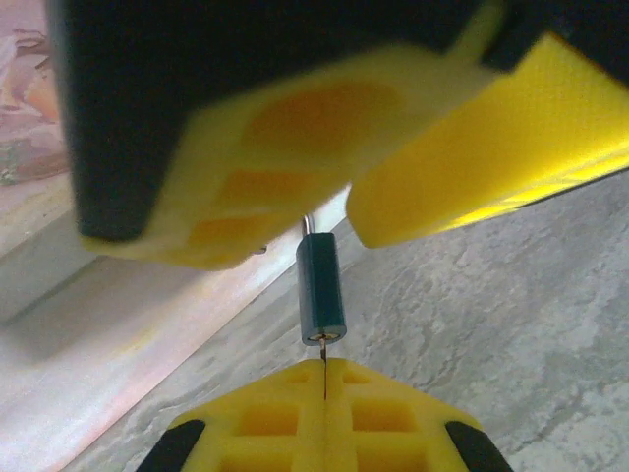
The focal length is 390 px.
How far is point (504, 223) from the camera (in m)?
0.16
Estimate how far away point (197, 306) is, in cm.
16.4
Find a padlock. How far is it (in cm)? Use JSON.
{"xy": [322, 287], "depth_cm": 9.8}
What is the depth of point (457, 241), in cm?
15.7
